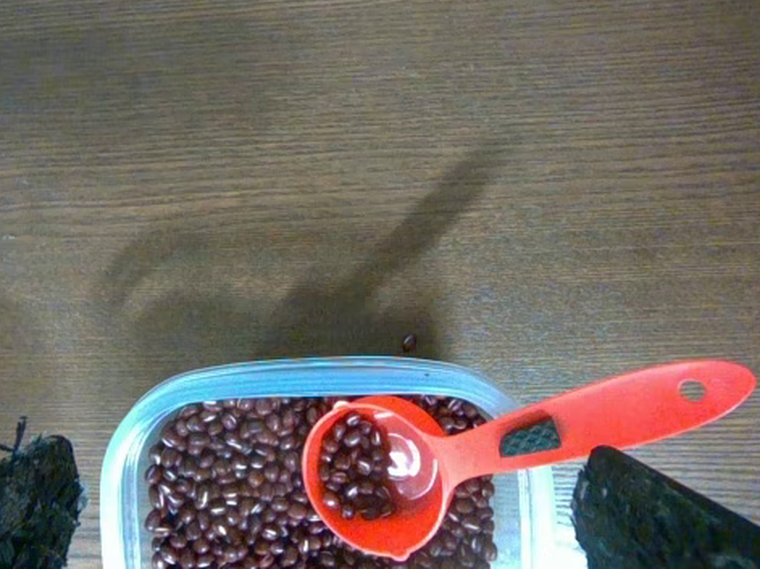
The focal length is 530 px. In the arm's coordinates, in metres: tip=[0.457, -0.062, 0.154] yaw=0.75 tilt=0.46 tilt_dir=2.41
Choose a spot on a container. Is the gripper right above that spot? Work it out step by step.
Container: at (344, 376)
Spot straight below the gripper: (345, 383)
Offset right in the picture ≈ 0.000 m
Offset up in the picture ≈ 0.003 m
Picture right, in the arm's axes = (cos(yaw), sin(yaw)) = (cos(0.75), sin(0.75)) = (0.732, 0.682)
Picture up, in the arm's axes = (-sin(yaw), cos(yaw)) = (-0.682, 0.732)
Move = offset right × picture right + offset up × picture up = 0.000 × (0.732, 0.682) + 0.003 × (-0.682, 0.732) = (-0.002, 0.002) m
Target = tip + move = (0.457, -0.062) + (-0.002, 0.002) = (0.455, -0.060) m
Distance to move = √((-0.002)² + 0.002²) = 0.003 m
Lined up (within 0.02 m)? 0.003 < 0.02, so yes
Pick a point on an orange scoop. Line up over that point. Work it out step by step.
Orange scoop: at (631, 408)
Spot straight below the gripper: (345, 383)
Offset right in the picture ≈ 0.077 m
Offset up in the picture ≈ 0.002 m
Picture right, in the arm's axes = (cos(yaw), sin(yaw)) = (cos(0.75), sin(0.75)) = (0.732, 0.682)
Picture up, in the arm's axes = (-sin(yaw), cos(yaw)) = (-0.682, 0.732)
Move = offset right × picture right + offset up × picture up = 0.077 × (0.732, 0.682) + 0.002 × (-0.682, 0.732) = (0.055, 0.054) m
Target = tip + move = (0.457, -0.062) + (0.055, 0.054) = (0.512, -0.008) m
Distance to move = √(0.055² + 0.054²) = 0.077 m
Already lined up (within 0.02 m)? 0.077 ≥ 0.02, so no
